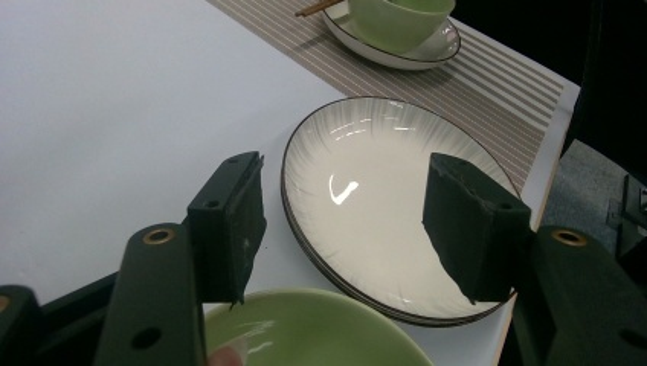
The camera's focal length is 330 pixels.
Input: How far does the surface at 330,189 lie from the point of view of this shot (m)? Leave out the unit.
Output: 0.245
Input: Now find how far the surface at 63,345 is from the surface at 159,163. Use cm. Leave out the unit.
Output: 19.8
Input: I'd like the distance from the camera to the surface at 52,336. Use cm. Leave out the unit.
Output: 6.2
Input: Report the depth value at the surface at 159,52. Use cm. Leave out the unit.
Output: 31.3
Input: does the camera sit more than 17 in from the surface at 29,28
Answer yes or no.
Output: No
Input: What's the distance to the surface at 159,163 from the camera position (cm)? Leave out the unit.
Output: 24.1
